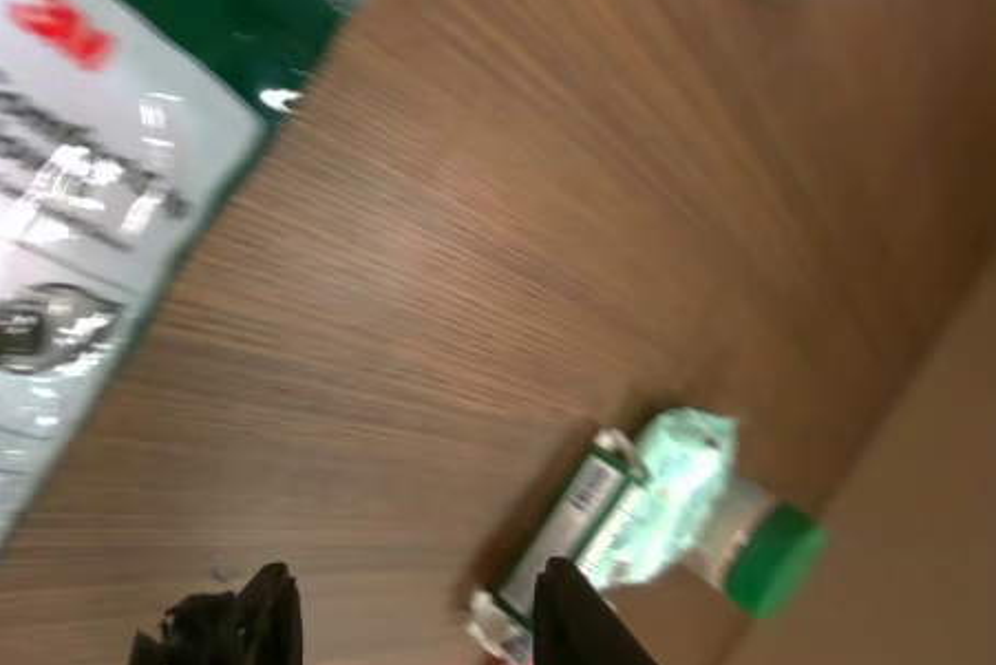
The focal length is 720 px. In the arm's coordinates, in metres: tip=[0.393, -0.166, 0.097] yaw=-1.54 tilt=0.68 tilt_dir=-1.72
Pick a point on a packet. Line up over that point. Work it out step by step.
Packet: at (3, 111)
Where the gripper would land: (142, 306)
Gap right in the image ~ -0.018 m
Gap up in the image ~ 0.048 m
Image right, in the arm's axes = (cos(yaw), sin(yaw)) = (cos(-1.54), sin(-1.54)) = (0.031, -1.000)
Image up, in the arm's axes = (-sin(yaw), cos(yaw)) = (1.000, 0.031)
Move = gap right * image right + gap up * image up = -0.018 * (0.031, -1.000) + 0.048 * (1.000, 0.031) = (0.047, 0.019) m
New position = tip + move = (0.393, -0.166) + (0.047, 0.019) = (0.440, -0.147) m
Length of the move = sqrt(0.047**2 + 0.019**2) = 0.051 m
Lined up to begin with (within 0.02 m)? 0.051 >= 0.02, so no
